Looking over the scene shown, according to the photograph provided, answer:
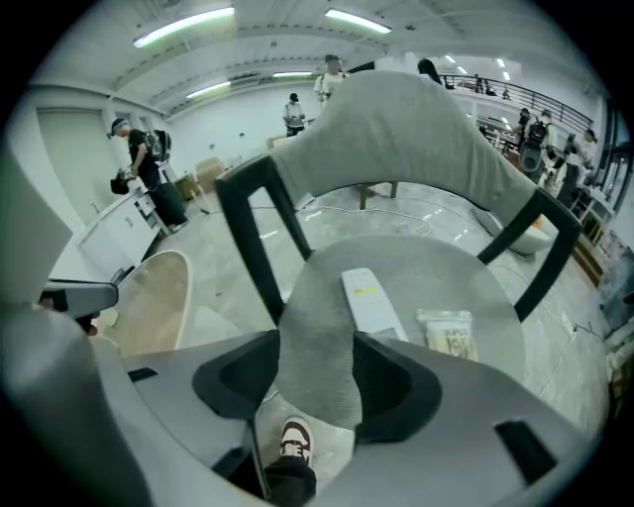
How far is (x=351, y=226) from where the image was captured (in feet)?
3.589

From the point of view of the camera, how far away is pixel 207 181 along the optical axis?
2.584 m

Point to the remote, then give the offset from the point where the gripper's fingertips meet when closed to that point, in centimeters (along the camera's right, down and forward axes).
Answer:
(369, 302), offset (8.0, 0.6, 8.6)

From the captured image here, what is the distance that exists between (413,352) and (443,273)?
255 millimetres

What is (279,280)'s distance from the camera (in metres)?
0.838

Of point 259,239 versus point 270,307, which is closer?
point 259,239

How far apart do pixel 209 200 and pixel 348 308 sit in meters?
3.038

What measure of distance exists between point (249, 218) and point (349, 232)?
95.7 cm

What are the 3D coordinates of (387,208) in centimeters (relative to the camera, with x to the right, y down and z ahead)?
(63.2, -44.6, 120.9)

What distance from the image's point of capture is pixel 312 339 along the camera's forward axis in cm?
19.0

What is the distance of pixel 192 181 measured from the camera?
263.6 centimetres

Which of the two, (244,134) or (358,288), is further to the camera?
(244,134)

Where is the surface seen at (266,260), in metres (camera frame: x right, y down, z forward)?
(-0.066, 0.002, 0.197)

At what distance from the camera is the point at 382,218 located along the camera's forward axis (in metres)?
1.117

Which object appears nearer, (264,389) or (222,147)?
(264,389)

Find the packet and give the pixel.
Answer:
(450, 336)

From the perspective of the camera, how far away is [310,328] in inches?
7.93

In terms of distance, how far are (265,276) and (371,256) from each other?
0.198 meters

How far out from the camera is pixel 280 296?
234mm
